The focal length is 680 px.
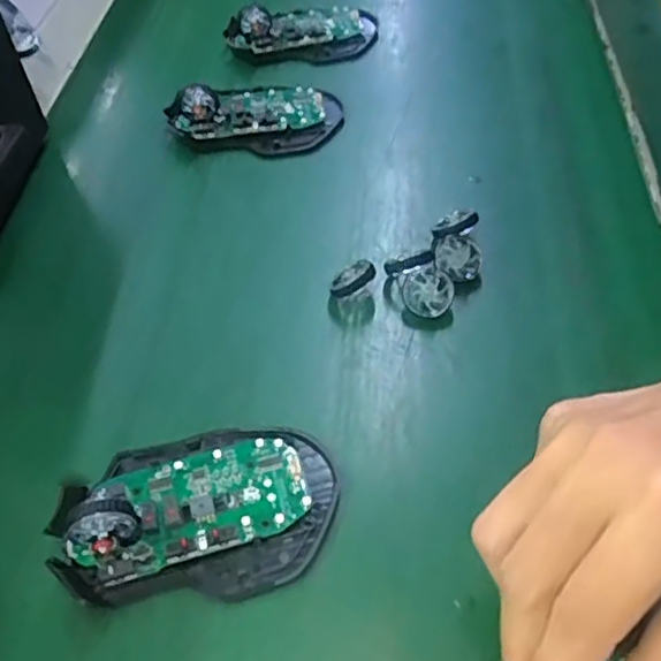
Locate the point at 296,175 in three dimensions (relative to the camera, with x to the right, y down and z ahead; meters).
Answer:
(-0.022, -0.102, 0.449)

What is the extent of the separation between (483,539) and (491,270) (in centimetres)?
19.9

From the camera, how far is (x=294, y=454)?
301mm

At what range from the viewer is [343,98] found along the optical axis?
49.5 cm

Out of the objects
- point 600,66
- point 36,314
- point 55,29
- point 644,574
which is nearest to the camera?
point 644,574

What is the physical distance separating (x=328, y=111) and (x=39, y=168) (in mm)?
201

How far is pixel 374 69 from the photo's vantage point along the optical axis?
51.7cm

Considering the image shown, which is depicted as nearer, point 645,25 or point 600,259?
point 600,259

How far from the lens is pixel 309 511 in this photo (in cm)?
28.5

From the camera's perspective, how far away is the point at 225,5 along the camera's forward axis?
638 mm

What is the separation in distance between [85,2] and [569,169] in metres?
0.460

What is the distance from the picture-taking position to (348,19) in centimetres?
55.5

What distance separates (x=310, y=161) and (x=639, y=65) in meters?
0.256

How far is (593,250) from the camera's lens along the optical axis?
39.8 centimetres

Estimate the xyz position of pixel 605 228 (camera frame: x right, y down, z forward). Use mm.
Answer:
(165, -61, 409)

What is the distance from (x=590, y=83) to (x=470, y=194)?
0.170 meters

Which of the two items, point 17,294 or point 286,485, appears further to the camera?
point 17,294

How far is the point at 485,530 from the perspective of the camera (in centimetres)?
21.4

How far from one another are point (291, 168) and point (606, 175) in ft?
0.666

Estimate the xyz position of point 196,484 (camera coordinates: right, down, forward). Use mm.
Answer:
(-58, 66, 294)

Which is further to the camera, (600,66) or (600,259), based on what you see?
(600,66)

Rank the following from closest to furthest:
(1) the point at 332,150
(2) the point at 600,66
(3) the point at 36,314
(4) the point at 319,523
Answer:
(4) the point at 319,523
(3) the point at 36,314
(1) the point at 332,150
(2) the point at 600,66

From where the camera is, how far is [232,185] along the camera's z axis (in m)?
0.449
